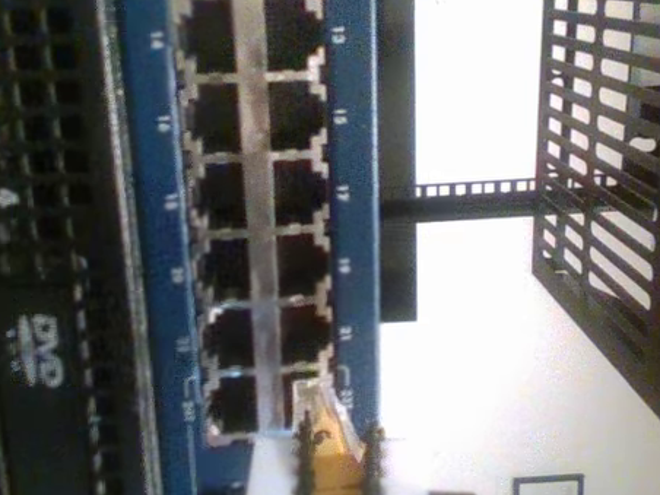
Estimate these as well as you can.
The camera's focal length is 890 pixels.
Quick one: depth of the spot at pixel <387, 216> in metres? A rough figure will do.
About 0.9 m.
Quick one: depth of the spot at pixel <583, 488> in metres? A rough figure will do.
About 3.7 m.
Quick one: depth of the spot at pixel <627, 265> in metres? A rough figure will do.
About 0.4 m.
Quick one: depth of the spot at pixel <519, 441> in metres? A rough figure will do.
About 3.5 m.
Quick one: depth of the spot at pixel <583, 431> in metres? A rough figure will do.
About 3.5 m.
